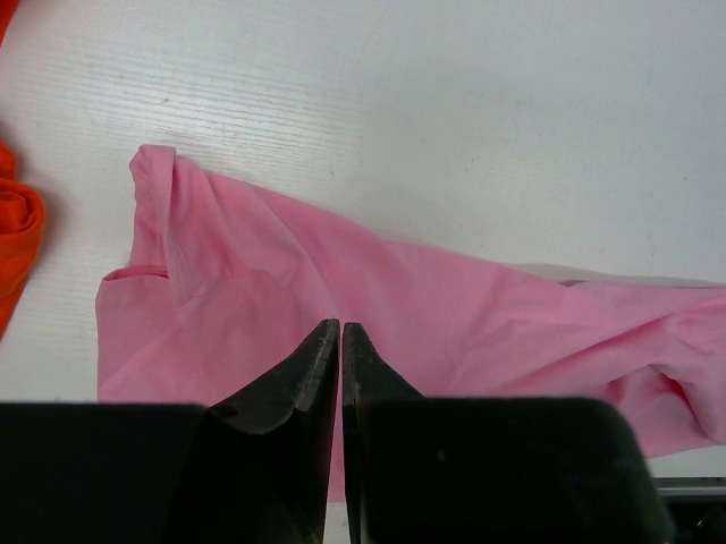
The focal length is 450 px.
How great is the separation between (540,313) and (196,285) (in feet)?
0.860

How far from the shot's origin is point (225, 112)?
283mm

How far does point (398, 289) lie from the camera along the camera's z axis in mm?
326

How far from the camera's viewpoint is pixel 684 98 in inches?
14.06

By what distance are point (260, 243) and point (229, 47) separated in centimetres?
12.4

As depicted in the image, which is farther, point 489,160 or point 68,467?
point 489,160

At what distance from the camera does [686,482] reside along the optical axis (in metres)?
0.450

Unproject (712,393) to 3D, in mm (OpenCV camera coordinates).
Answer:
(327, 106, 404)

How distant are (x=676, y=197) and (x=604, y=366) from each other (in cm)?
15.7

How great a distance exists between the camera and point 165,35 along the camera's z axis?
0.873 feet

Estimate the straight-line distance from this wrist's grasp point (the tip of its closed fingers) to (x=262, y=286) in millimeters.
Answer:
164

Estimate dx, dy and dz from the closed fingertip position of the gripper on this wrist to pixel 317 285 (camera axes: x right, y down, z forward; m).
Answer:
(-0.023, -0.013, 0.158)

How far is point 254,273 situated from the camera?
0.979ft

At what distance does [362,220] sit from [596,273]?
8.22 inches

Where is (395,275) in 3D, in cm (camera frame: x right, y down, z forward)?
(2.7, -0.2, 32.3)

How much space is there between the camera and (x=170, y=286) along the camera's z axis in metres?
0.285

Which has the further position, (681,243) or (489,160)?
(681,243)

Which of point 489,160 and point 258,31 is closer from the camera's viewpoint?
point 258,31

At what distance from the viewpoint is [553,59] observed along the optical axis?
326mm

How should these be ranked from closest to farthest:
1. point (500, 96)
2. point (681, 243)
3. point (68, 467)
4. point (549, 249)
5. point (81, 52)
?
point (68, 467), point (81, 52), point (500, 96), point (549, 249), point (681, 243)

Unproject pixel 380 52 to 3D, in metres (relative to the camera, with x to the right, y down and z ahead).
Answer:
(0.015, -0.153, 0.297)

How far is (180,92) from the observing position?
27.4 centimetres

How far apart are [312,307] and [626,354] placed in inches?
10.82

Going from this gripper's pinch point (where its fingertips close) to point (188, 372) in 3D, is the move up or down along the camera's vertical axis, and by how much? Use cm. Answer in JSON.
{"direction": "down", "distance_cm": 4.7}

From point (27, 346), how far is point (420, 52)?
326 millimetres

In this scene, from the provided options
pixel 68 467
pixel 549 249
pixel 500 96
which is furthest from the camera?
pixel 549 249

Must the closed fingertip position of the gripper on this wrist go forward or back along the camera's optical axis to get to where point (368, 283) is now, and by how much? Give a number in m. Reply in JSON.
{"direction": "forward", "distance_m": 0.171}
